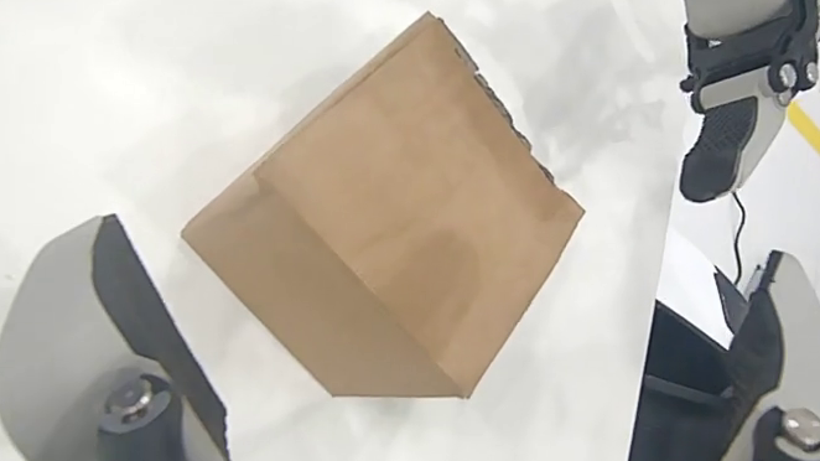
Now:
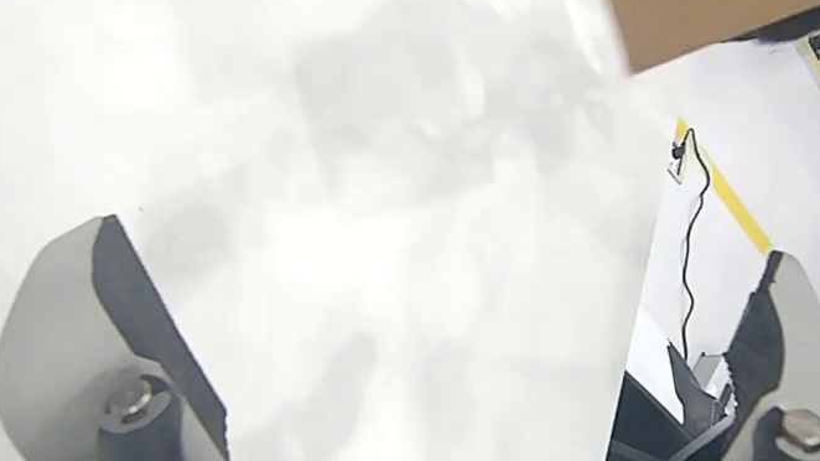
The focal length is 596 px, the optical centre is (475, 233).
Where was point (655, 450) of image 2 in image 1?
[705, 384]
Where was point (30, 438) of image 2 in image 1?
on the gripper
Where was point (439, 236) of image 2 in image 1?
hidden
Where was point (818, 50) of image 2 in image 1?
out of view
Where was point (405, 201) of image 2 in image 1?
hidden
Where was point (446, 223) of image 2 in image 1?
hidden
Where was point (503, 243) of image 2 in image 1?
hidden
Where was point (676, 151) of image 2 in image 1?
hidden
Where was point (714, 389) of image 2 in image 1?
hidden
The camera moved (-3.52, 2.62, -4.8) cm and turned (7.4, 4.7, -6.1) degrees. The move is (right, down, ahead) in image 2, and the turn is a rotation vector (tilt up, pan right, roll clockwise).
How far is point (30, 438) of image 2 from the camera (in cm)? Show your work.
Match in image 1: it moves with the camera, so can't triangulate
Depth ≈ 7.8 cm
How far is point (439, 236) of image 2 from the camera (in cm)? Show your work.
Match in image 1: hidden, so can't triangulate
Depth ≈ 29.2 cm
